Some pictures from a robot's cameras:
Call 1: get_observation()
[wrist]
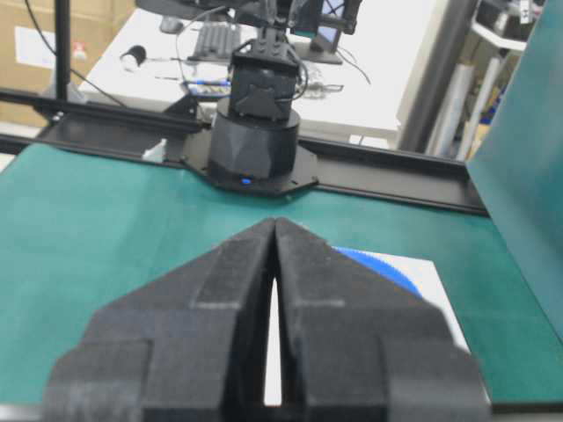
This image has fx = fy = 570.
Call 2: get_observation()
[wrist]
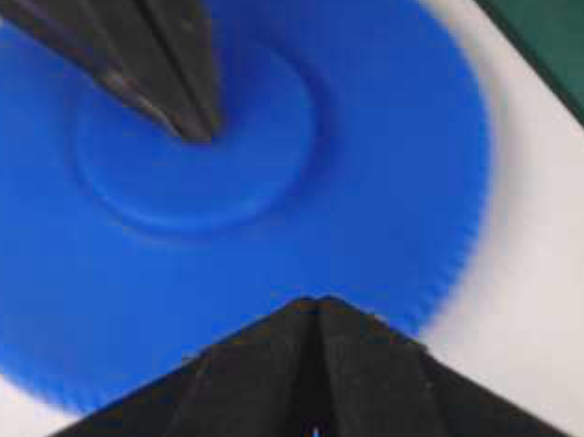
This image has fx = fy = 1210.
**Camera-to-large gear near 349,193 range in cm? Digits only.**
31.3

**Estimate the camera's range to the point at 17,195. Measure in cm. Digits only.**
32.4

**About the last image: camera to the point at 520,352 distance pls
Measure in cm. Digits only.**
29.4

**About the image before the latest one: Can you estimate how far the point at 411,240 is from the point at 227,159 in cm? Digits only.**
24.7

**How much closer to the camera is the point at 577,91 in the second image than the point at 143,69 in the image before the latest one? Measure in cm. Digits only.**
84.9

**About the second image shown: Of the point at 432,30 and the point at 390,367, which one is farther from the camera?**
point at 432,30

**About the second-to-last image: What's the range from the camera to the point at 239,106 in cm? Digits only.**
66.7

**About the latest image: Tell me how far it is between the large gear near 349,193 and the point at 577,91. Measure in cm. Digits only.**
7.1

